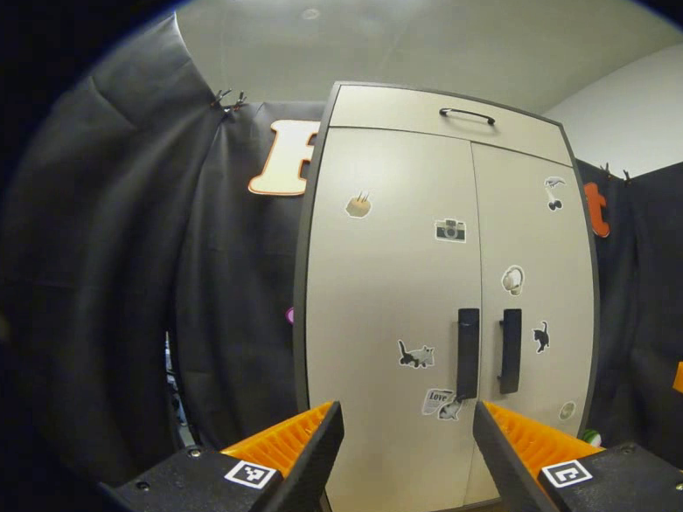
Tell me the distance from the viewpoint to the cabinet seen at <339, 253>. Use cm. about 39.0 centimetres
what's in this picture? A pale cabinet with dark handles and small stickers on its doors, in front of black curtains, with orange-padded gripper fingers at the bottom.
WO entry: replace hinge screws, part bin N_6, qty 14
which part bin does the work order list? N_6
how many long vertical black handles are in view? two
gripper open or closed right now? open
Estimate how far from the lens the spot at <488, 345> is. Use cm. about 36.0 centimetres
